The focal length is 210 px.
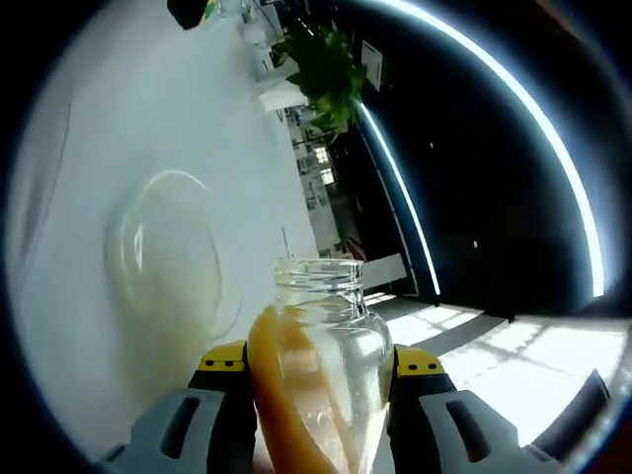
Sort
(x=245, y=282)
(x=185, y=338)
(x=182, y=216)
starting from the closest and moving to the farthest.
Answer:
(x=185, y=338), (x=182, y=216), (x=245, y=282)

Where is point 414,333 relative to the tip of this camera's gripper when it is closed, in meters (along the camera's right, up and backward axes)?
(1.314, -1.294, -2.636)

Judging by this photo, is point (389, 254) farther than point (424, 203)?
Yes

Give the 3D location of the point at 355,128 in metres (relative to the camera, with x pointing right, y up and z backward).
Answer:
(0.779, 3.067, -4.915)

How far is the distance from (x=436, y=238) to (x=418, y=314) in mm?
1535

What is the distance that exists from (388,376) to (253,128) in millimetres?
435

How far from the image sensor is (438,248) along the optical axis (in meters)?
3.433

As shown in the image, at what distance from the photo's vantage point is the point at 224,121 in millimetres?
217

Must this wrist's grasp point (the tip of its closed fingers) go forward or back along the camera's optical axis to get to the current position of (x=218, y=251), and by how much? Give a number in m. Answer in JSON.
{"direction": "forward", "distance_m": 0.030}

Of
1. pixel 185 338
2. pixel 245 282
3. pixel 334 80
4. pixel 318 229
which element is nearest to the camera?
pixel 185 338

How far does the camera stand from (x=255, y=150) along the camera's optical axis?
0.338 metres

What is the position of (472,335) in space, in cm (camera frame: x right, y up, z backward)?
(169.8, -106.1, -182.6)

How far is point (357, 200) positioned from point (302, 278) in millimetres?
5187

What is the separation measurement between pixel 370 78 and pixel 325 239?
11.338ft

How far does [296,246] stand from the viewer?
50.0 centimetres

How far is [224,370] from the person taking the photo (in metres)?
0.067

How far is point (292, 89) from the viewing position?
1.504ft

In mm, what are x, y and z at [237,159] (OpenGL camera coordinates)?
(-119, 113, -244)

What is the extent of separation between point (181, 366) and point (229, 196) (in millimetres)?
174

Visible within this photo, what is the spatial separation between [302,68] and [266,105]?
166mm

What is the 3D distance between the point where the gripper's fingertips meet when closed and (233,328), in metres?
0.087

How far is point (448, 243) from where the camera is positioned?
3094 millimetres

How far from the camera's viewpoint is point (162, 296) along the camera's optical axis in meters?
0.083

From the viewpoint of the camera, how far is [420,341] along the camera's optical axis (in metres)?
2.347

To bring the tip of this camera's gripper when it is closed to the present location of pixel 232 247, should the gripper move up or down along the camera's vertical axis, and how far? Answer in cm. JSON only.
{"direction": "up", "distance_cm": 5.2}

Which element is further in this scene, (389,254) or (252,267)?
(389,254)

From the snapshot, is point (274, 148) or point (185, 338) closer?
point (185, 338)
